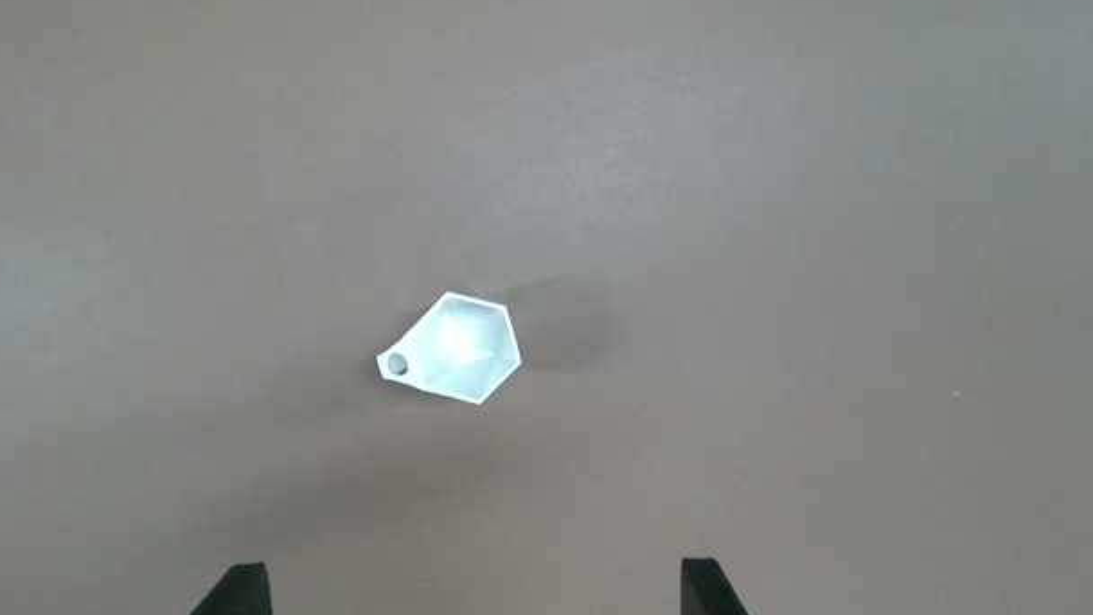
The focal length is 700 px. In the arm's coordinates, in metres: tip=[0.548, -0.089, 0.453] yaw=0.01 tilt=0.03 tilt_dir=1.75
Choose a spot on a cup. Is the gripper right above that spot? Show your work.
Cup: at (453, 347)
Spot straight below the gripper: (507, 345)
Offset right in the picture ≈ -0.046 m
Offset up in the picture ≈ -0.003 m
Picture right, in the arm's axes = (cos(yaw), sin(yaw)) = (cos(0.01), sin(0.01)) = (1.000, 0.010)
Picture up, in the arm's axes = (-sin(yaw), cos(yaw)) = (-0.010, 1.000)
Move = offset right * picture right + offset up * picture up = -0.046 * (1.000, 0.010) + (-0.003) * (-0.010, 1.000) = (-0.046, -0.003) m
New position = tip + move = (0.548, -0.089) + (-0.046, -0.003) = (0.502, -0.092) m
Length of the move = sqrt((-0.046)^2 + (-0.003)^2) = 0.046 m
Lined up (within 0.02 m)? 0.046 >= 0.02, so no
